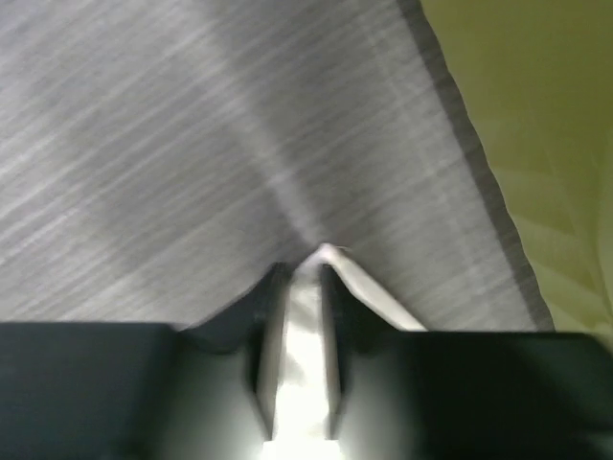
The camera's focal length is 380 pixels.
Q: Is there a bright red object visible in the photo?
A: No, there is not.
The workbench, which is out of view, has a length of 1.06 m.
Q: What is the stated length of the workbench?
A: The stated length of the workbench is 1.06 m.
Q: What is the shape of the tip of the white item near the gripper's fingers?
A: A pointed corner
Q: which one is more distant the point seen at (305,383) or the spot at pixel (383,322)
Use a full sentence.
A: Looking at the point seen at (305,383) and the spot at pixel (383,322), the one further back is the point seen at (305,383).
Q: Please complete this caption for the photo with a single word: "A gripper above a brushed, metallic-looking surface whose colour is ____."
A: Grey
